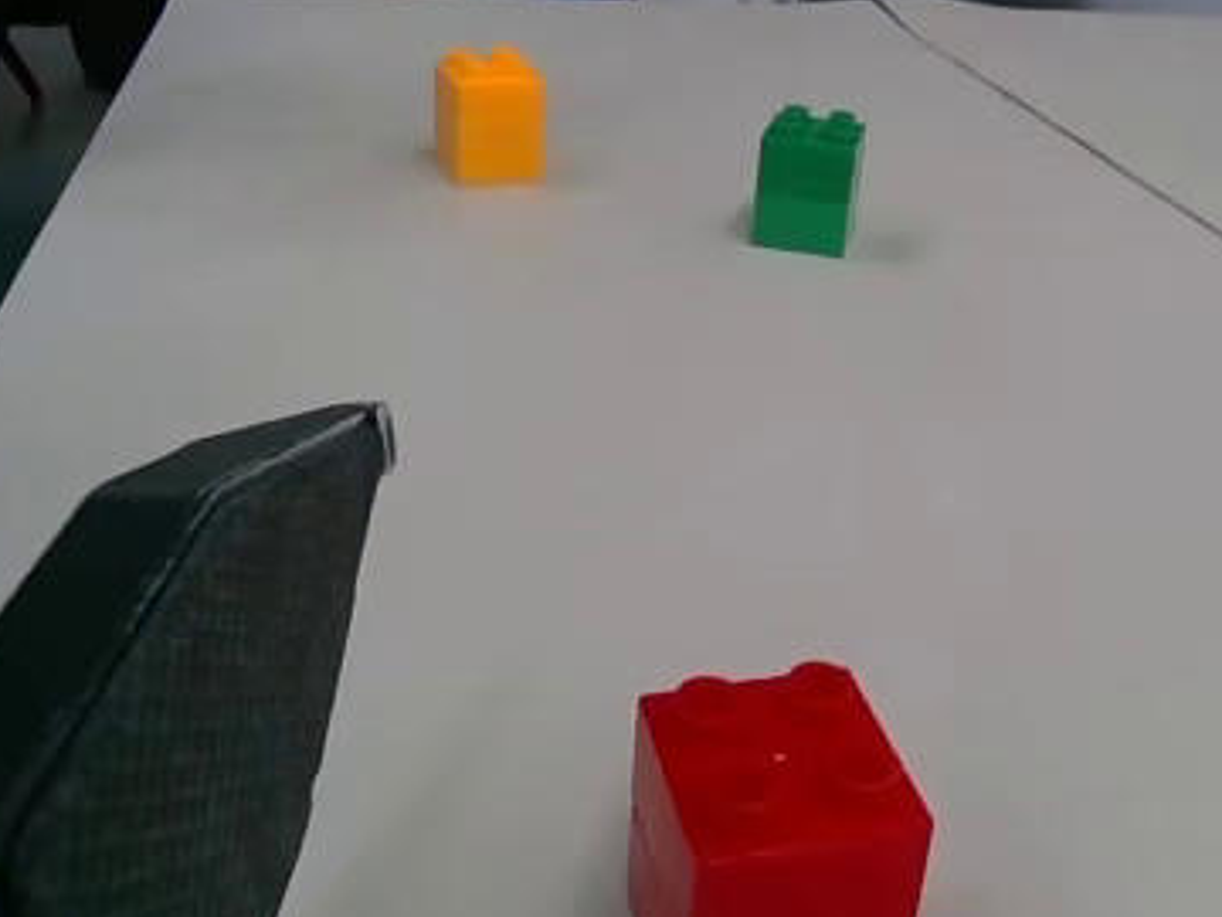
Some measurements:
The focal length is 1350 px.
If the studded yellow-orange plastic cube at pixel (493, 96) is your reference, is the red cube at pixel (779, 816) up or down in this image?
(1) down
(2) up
1
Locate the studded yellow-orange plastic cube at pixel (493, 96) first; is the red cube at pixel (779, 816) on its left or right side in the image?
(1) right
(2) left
1
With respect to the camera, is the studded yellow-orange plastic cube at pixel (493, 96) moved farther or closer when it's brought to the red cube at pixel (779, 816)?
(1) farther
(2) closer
2
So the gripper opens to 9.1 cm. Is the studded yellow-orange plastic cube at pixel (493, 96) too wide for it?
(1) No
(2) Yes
1
